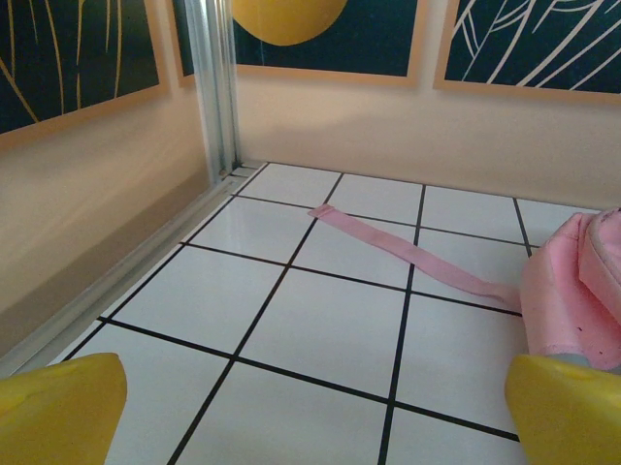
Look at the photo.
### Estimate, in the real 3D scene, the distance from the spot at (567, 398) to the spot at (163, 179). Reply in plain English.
Around 43.7 centimetres, point to point.

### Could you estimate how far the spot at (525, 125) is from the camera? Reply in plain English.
The spot at (525, 125) sits about 42.5 centimetres away.

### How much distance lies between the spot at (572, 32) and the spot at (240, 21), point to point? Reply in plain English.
That's roughly 36.1 centimetres.

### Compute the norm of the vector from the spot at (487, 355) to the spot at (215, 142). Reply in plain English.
I'd say 41.9 centimetres.

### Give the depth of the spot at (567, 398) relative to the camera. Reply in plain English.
Around 7.4 centimetres.

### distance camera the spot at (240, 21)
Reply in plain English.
Around 46.5 centimetres.

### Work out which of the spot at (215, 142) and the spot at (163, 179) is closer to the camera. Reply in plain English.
Going with the spot at (163, 179).

